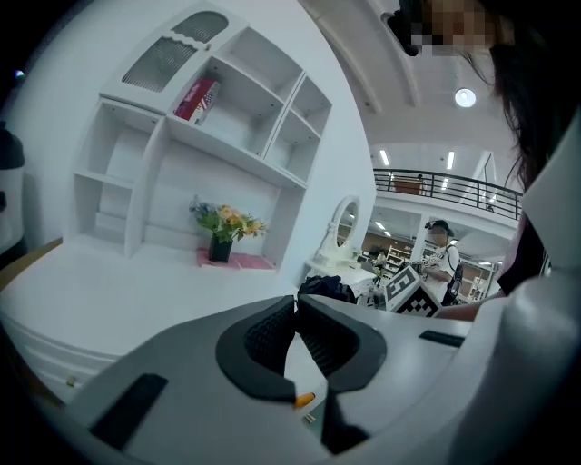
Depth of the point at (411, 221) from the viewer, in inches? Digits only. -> 132.2
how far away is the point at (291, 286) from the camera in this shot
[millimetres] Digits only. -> 673
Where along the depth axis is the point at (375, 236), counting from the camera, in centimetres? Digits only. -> 497.7
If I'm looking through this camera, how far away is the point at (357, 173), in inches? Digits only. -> 60.5
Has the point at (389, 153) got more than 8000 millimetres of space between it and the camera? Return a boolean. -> False
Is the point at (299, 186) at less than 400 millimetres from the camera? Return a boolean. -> False
